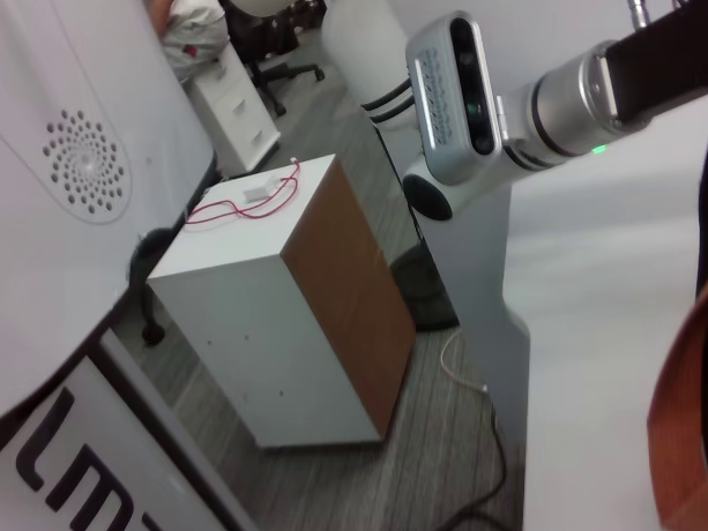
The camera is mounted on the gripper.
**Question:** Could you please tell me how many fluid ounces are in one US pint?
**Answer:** There are 16 US fluid ounces in one US pint.

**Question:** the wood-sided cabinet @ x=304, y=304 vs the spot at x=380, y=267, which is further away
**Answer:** spot at x=380, y=267

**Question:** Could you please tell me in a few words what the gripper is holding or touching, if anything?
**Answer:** Nothing that can be seen

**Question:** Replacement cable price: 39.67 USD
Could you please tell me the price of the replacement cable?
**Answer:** The replacement cable costs 39.67 USD.

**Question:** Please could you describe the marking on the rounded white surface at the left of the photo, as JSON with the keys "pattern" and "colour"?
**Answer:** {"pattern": "dots arranged in a circular cluster", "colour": "dark grey"}

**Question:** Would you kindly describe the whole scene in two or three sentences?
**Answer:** The tilted view shows an office-like room with a grey floor, where a white cabinet with a brown side has a red cable and a small white object on top. White and silver robotic equipment with a camera-like device is at the upper right, and a white panel with dark lettering is at the lower left. In the background there are white drawers, the base of a dark swivel chair and part of a person.

